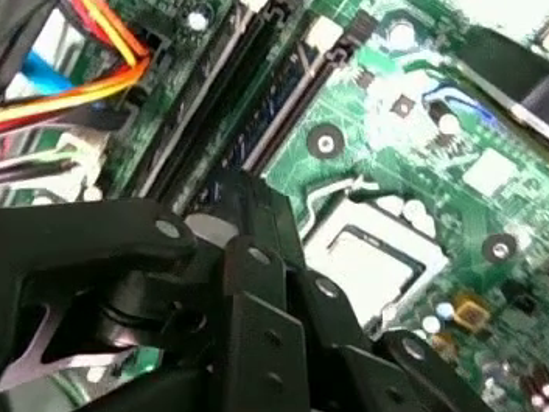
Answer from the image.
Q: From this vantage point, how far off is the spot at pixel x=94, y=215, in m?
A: Somewhere near 0.108 meters.
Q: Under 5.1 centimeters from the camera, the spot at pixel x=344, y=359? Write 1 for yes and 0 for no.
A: 0
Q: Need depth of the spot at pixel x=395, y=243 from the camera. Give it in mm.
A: 216 millimeters from the camera.
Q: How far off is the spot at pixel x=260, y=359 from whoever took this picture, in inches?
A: About 3.4 inches.
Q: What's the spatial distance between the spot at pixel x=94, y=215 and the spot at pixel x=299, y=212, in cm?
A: Close to 11.4 centimeters.
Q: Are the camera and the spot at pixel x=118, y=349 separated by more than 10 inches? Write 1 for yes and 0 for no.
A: 0
